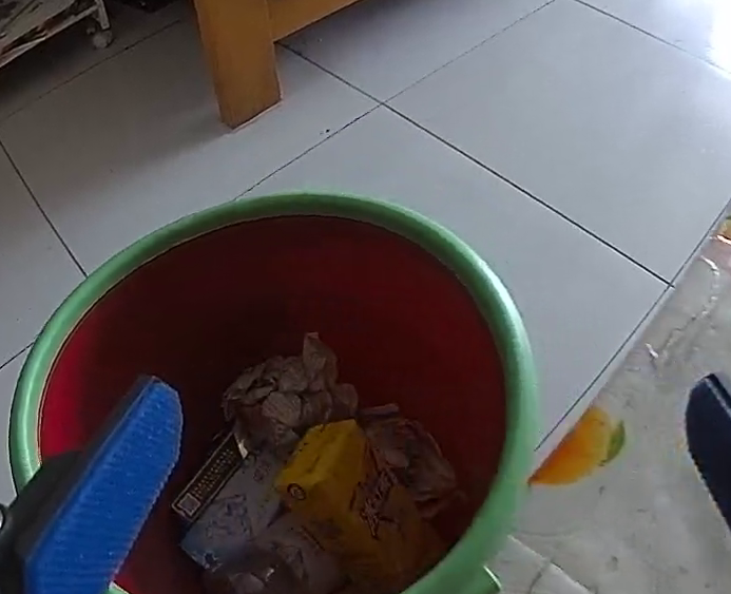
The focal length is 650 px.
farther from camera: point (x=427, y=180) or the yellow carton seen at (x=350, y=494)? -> point (x=427, y=180)
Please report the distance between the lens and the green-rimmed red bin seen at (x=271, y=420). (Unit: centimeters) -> about 39.8 cm
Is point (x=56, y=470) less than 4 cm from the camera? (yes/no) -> no
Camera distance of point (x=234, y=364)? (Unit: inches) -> about 17.2 in
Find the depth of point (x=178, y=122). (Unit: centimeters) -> about 112.6 cm
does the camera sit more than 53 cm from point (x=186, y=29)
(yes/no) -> yes
